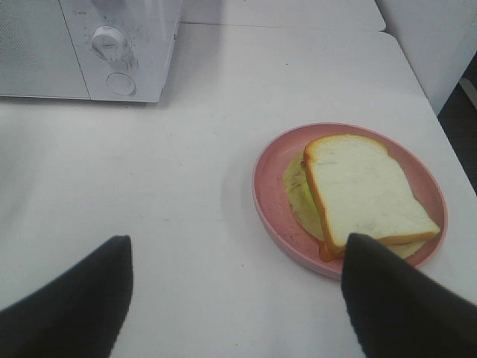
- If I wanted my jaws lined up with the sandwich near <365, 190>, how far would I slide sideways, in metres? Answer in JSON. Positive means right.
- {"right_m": 0.135}
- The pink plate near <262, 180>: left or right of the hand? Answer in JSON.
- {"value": "right"}
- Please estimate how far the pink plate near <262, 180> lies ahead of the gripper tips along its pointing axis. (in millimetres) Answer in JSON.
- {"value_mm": 298}
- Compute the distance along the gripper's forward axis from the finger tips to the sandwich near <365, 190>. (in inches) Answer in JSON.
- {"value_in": 9.6}
